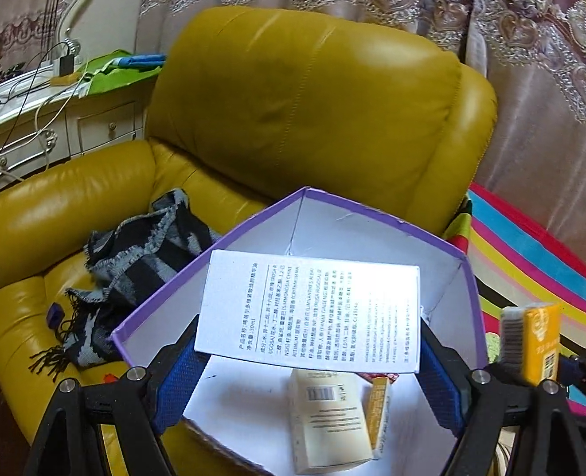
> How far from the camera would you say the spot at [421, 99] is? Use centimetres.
34.6 centimetres
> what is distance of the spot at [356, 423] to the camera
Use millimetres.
172 millimetres
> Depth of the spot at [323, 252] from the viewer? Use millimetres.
399 millimetres
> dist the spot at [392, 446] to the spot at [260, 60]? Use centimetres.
57.2 centimetres
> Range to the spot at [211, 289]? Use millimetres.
100 millimetres
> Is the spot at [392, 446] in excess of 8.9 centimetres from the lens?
yes
